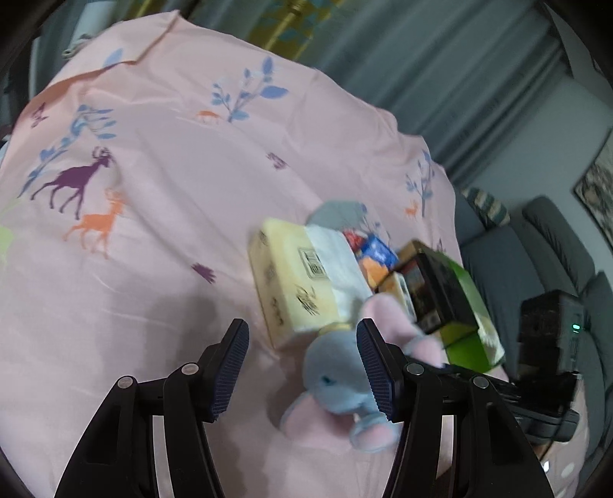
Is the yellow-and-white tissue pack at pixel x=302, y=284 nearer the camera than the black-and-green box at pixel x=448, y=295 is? yes
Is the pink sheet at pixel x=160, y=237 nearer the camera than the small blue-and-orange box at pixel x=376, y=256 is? yes
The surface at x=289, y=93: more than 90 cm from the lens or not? no
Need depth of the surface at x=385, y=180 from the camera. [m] It's roughly 0.632 m from the lens.
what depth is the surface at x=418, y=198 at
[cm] 66.5 cm from the camera.
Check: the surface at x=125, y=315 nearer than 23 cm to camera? yes
